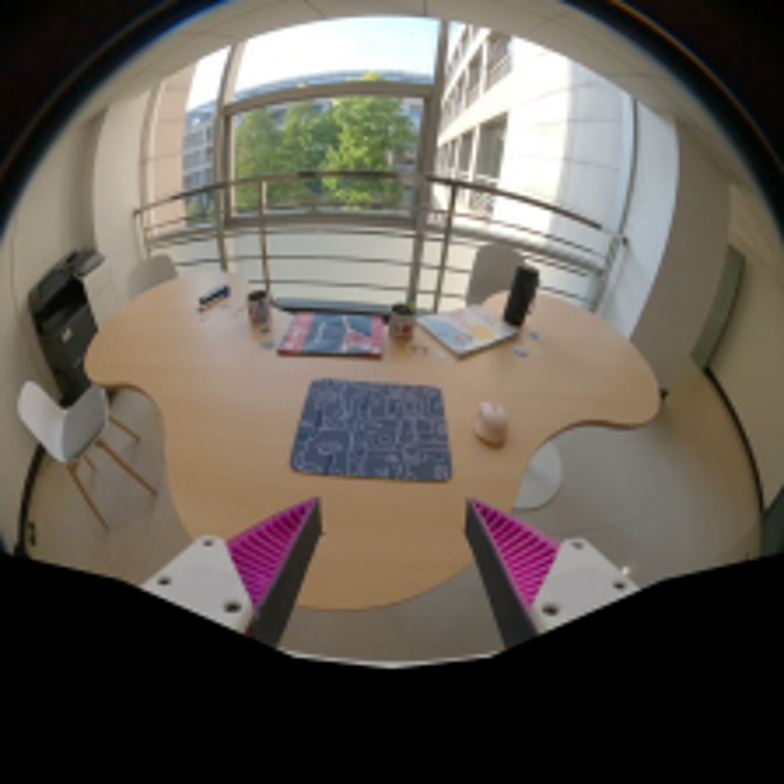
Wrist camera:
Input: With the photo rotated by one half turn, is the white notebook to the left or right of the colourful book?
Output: left
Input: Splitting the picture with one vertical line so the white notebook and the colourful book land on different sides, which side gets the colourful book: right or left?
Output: left
